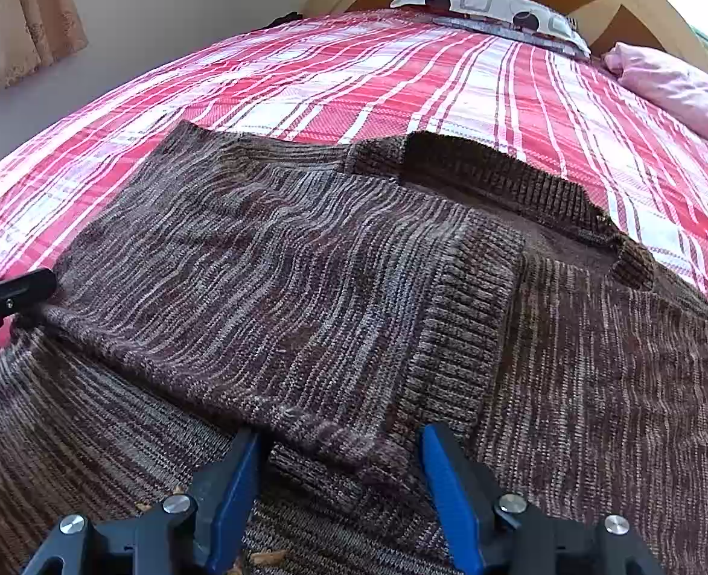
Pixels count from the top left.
Input: From the surface at 381,29, how far is the surface at 95,219 (centimeters)? Don't use digits.
Output: Ninety centimetres
Input: Please tell me the depth of the surface at 381,29 as seen from the camera. Use centimeters. Don't use digits.
Output: Seventy-nine centimetres
Input: Distance, the surface at 108,425 to the surface at 247,159 (centimeters)? Don't use digits.
Output: Eighteen centimetres
